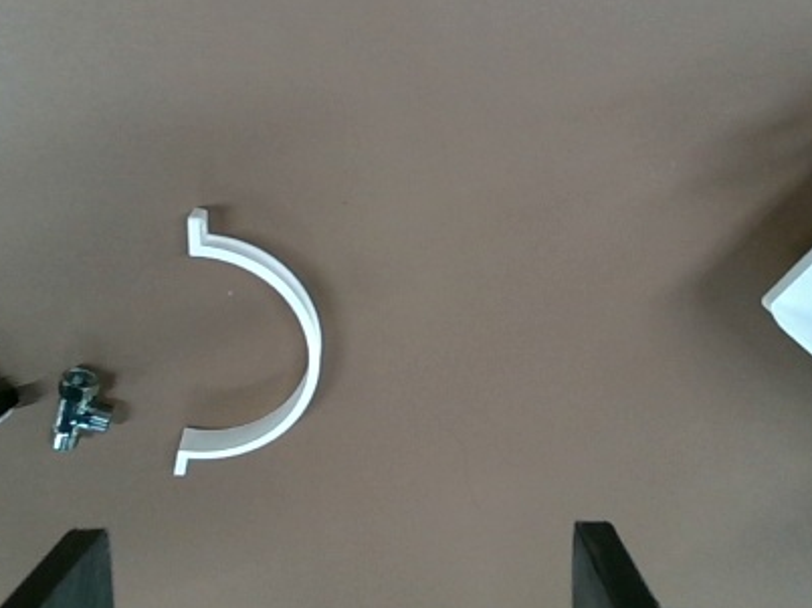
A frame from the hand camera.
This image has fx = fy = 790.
> Are the gripper fingertips closer than 82 centimetres to the curved bracket at pixel [312, 342]? Yes or no?
Yes
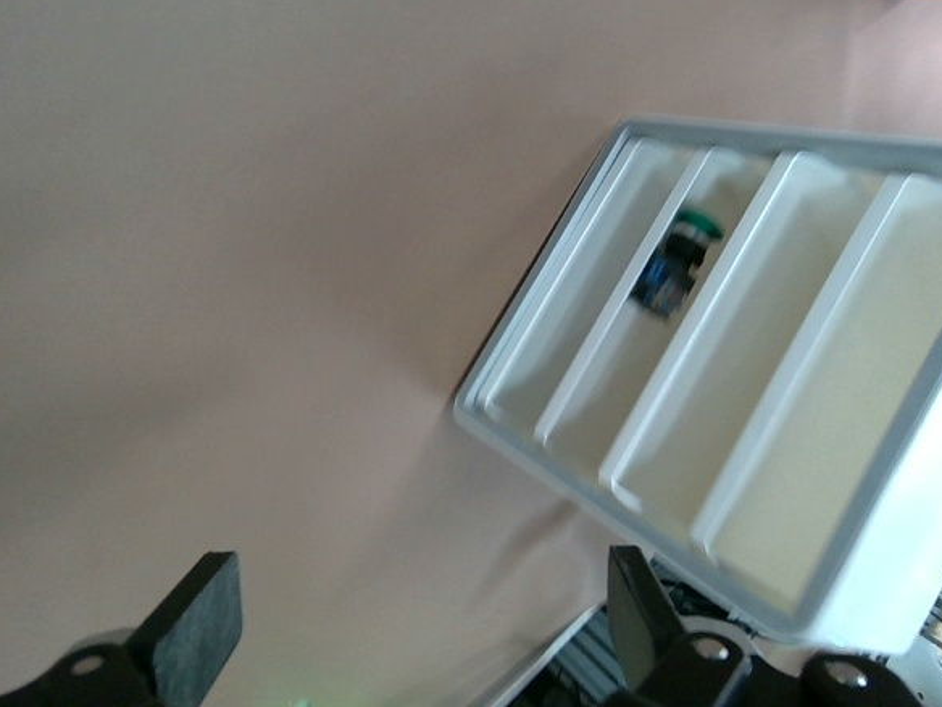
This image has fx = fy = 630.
> Are the gripper fingertips closer than 47 centimetres to the green-capped button? Yes or no?
Yes
